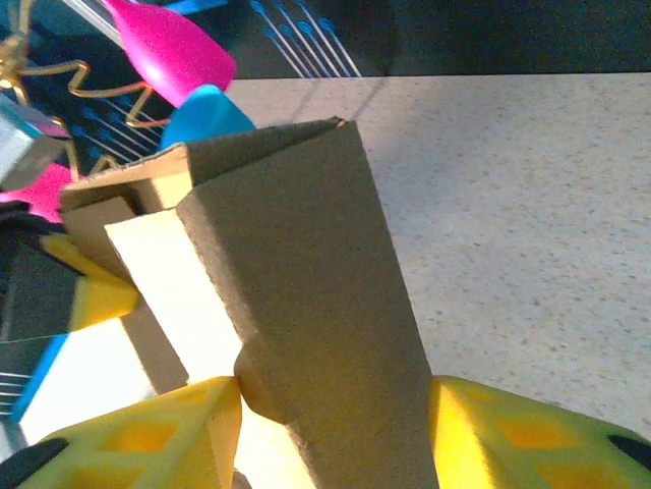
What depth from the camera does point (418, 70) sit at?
464 mm

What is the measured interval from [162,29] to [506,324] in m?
0.407

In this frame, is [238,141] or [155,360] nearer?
[238,141]

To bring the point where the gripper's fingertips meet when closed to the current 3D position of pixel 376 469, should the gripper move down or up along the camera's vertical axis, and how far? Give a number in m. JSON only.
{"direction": "down", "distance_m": 0.025}

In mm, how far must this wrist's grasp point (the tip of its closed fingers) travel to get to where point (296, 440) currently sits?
13

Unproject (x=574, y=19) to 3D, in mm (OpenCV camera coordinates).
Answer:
(201, -185, 320)

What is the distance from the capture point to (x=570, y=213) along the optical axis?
12.75 inches

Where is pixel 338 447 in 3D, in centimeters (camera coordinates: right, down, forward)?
(0.3, 4.9, 9.8)

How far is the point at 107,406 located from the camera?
56.7cm

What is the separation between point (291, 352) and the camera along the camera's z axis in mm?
90

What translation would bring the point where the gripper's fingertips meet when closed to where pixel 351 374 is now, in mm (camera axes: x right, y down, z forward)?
(5, -3, 8)

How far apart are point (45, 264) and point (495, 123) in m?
0.389

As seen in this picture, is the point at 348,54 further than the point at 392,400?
Yes

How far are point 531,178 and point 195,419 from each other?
1.182 feet

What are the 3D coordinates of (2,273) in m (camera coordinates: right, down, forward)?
(-0.175, 0.013, 0.212)

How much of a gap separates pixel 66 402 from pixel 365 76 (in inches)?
26.47

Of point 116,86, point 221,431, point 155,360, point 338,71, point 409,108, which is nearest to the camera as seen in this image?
point 221,431

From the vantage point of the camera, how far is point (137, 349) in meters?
0.253

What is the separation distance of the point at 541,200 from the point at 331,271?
309 millimetres

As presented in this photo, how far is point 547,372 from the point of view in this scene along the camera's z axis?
29.2cm

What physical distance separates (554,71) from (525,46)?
0.129 ft

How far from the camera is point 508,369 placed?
12.07 inches

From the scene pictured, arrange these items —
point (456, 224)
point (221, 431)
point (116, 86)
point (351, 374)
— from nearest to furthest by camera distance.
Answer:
point (221, 431) → point (351, 374) → point (456, 224) → point (116, 86)

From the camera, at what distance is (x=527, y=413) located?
71mm

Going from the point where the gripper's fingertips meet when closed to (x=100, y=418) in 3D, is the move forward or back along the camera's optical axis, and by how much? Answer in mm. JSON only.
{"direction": "back", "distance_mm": 22}

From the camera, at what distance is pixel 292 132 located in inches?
3.60

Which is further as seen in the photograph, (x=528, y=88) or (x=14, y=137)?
(x=528, y=88)
